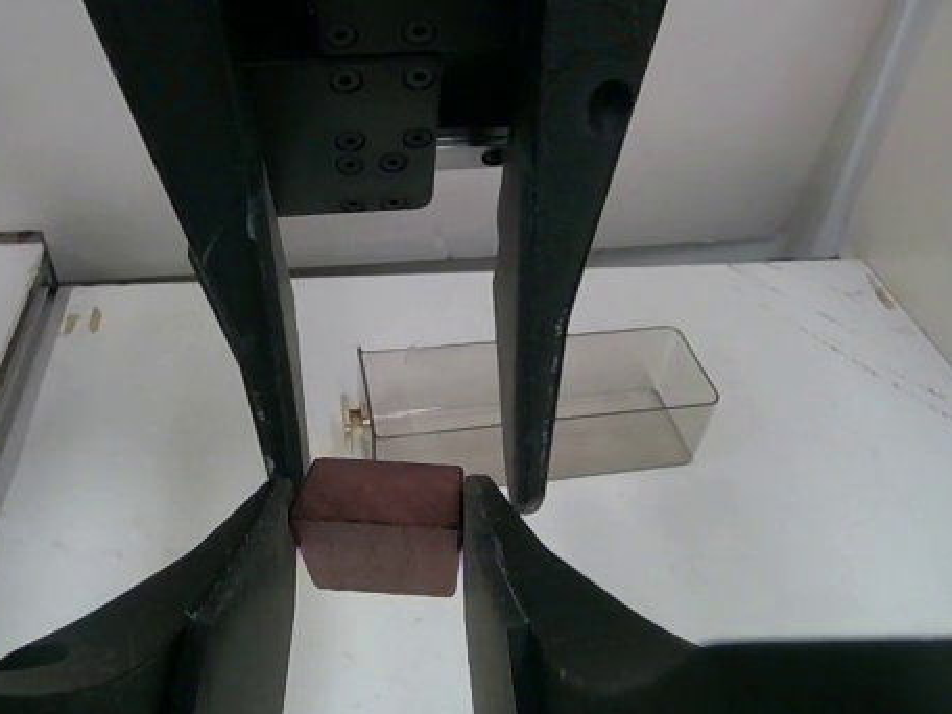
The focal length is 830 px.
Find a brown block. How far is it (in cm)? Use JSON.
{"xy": [376, 525], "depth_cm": 13.8}
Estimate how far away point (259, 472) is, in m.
0.545
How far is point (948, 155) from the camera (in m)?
0.618
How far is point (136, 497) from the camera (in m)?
0.529
